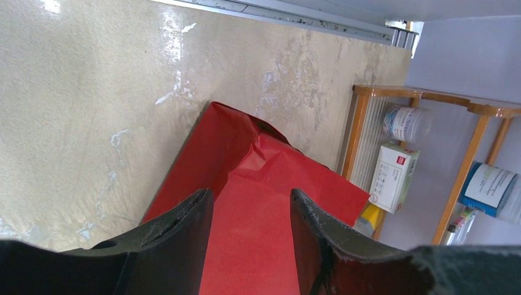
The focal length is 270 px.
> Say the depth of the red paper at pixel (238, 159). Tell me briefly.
About 20.6 centimetres.
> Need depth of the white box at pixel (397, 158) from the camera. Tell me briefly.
Approximately 43.9 centimetres.
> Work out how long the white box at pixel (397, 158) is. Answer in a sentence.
I make the white box at pixel (397, 158) about 11.5 centimetres.
